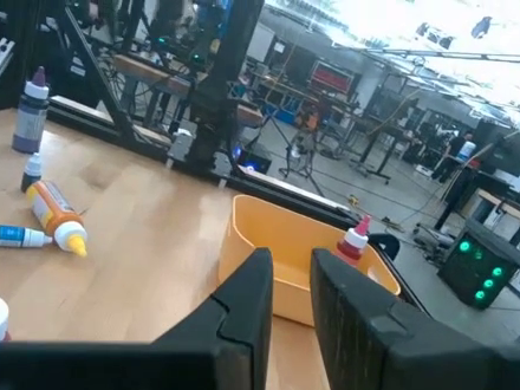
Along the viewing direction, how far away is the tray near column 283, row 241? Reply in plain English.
Depth: 50.3 centimeters.

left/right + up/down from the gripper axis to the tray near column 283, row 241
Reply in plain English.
It's 2.7 centimeters to the right and 15.5 centimeters down in the gripper's frame.

